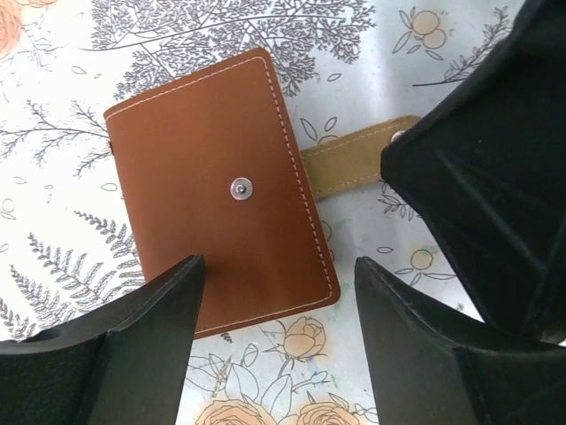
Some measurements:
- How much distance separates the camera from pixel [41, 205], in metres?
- 0.187 m
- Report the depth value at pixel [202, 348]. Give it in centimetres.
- 16.8 cm
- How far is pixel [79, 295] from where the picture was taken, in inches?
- 7.2 in
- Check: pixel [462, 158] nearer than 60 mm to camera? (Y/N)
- N
